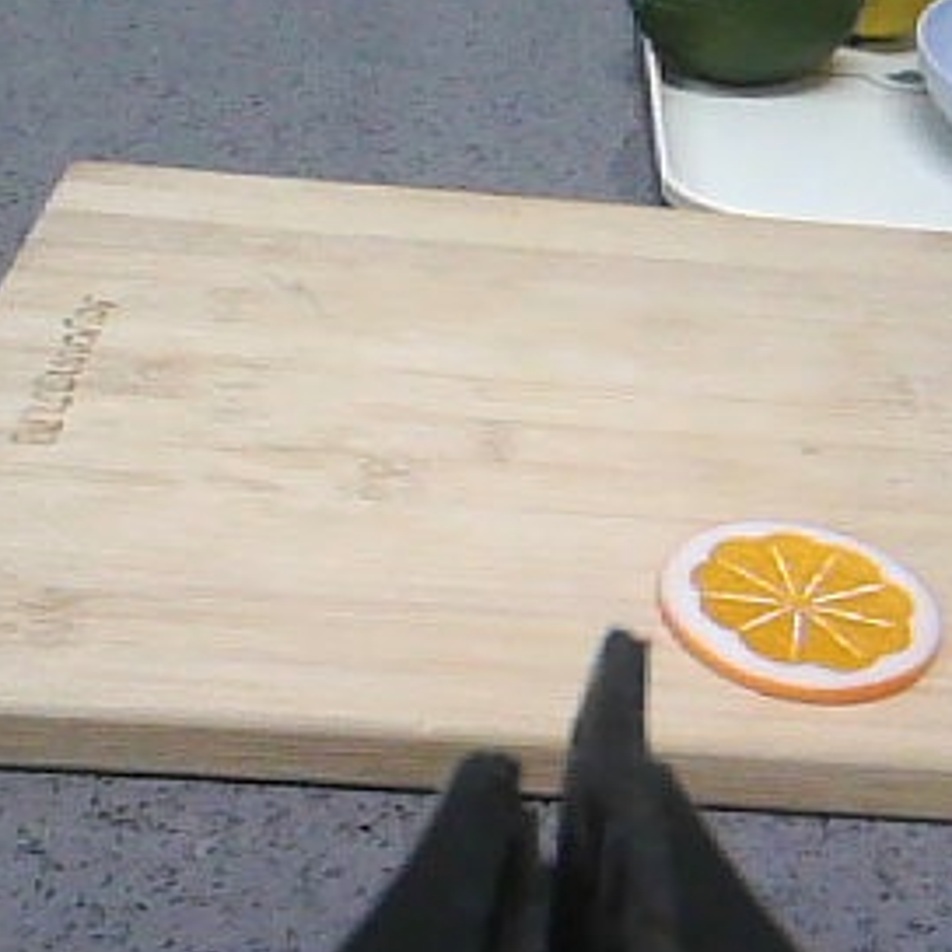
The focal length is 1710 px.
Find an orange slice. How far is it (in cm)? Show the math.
Location: (792, 607)
Opposite edges: (658, 588), (941, 635)
Size in the image = √((941 − 658)² + (635 − 588)²) = 287 px
Actual size ≈ 5.8 cm
Distance from the camera = focal length × actual size ÷ size in the image = 1710 × 5.8 ÷ 287 = 34.6 cm
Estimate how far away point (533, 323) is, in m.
0.45
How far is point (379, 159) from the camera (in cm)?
57.2
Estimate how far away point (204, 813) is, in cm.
31.9
